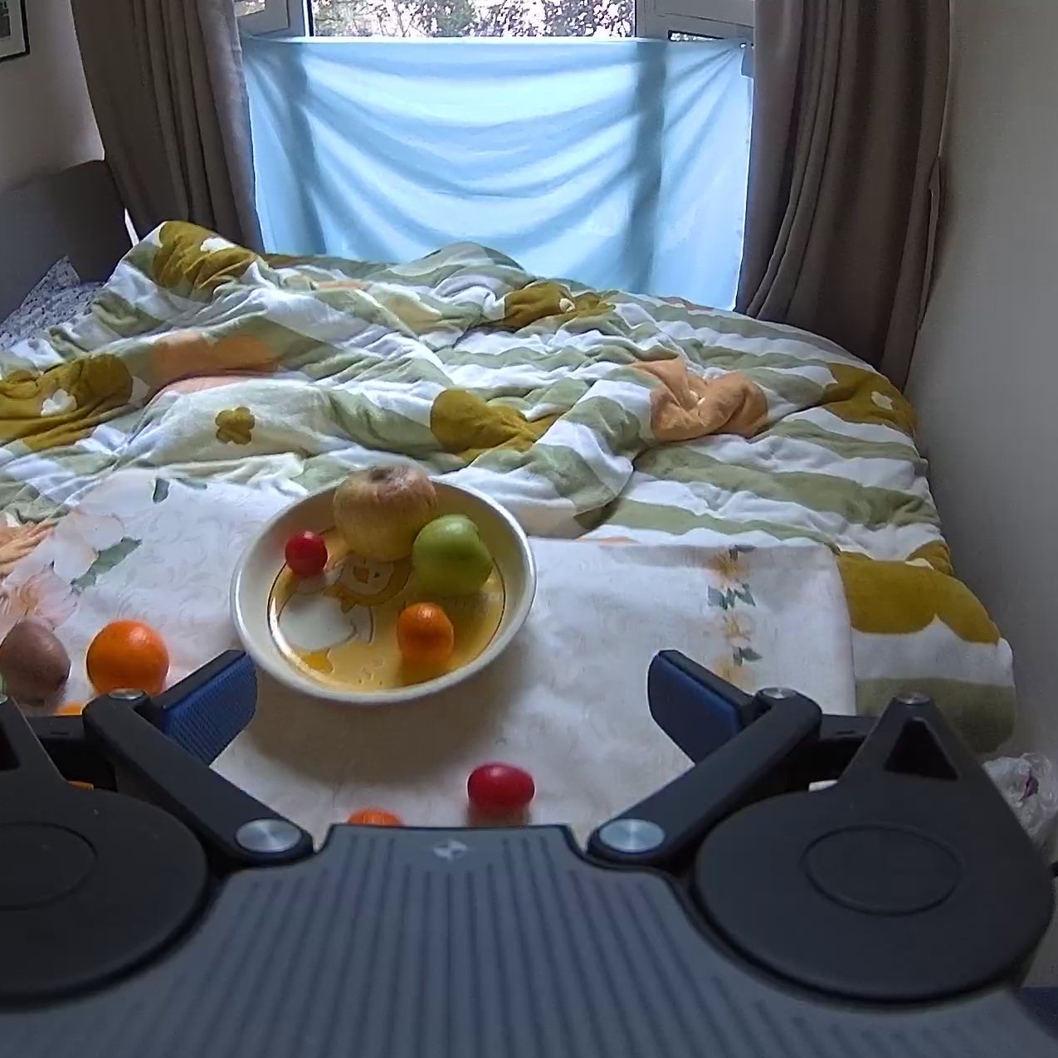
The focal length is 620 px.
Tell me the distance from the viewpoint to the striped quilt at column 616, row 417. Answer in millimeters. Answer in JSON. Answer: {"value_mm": 799}
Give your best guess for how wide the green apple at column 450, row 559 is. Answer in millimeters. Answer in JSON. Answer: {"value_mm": 47}
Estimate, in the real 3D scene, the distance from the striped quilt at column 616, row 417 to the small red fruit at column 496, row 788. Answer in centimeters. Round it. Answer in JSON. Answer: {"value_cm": 61}
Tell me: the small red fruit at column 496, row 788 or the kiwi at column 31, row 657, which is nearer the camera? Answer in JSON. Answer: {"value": "small red fruit"}
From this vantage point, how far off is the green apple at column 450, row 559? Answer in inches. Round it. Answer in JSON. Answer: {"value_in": 15}
